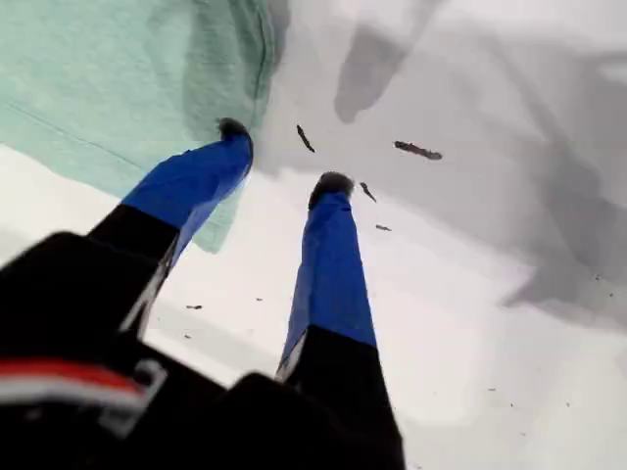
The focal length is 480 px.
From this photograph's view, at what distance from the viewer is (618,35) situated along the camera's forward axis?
0.120 meters

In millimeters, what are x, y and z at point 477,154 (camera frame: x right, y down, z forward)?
(53, -26, 154)

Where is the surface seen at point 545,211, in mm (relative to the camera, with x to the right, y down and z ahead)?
(76, -8, 158)

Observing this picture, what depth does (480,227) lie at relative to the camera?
172 mm

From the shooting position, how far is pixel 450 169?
6.35 inches

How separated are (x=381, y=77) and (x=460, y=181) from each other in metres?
0.044

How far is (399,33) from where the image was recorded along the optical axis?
140 millimetres

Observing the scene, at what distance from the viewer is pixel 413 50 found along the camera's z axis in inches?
5.59

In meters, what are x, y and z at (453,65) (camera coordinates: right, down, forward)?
(0.041, -0.050, 0.141)

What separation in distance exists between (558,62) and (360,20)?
0.183 feet

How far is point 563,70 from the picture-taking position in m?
0.130

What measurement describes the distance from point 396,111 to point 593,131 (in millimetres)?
56

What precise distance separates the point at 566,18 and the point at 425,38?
3.6cm

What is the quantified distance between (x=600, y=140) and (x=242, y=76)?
114 millimetres

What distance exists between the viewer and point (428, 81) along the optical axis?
0.480ft

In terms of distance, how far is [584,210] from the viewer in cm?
15.2

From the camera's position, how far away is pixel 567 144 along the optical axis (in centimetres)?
14.2
